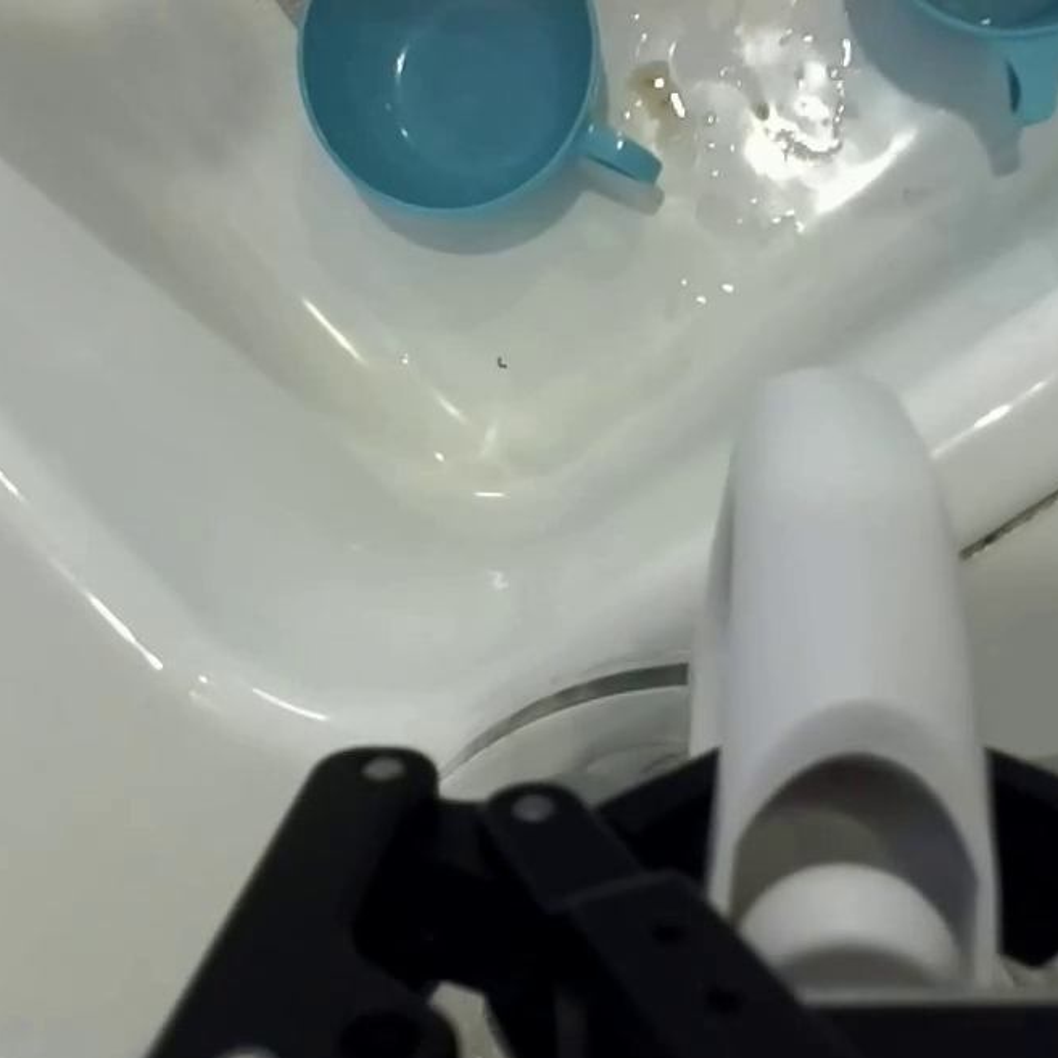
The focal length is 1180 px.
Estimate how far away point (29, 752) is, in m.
0.294
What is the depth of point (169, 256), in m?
0.416
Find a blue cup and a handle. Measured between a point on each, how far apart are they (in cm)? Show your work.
Blue cup: at (448, 82), depth ≈ 41.3 cm
Handle: at (612, 150), depth ≈ 38.5 cm
Gap across the image ≈ 6.6 cm
Depth gap = 41.3 - 38.5 = 2.8 cm
Distance = sqrt(gap across the image^2 + depth gap^2) = sqrt(6.6^2 + 2.8^2) = 7.2 cm
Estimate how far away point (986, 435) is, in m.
0.251
